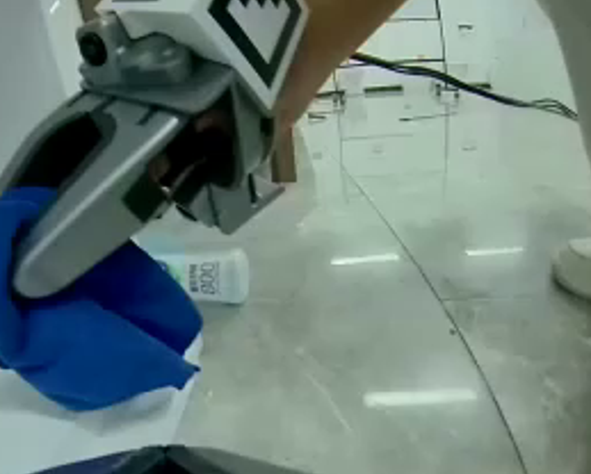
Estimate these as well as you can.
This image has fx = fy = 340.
Does the gap between the lens and the surface at (147, 313) exceed 0.066 meters? (yes/no)
Yes

Say which is nearer to the lens: the surface at (172, 217) or the surface at (441, 425).
surface at (441, 425)

how far away is the surface at (377, 251) from the camera in this shot
Report lengths in meters. No need to be exact. Just the number.
0.55

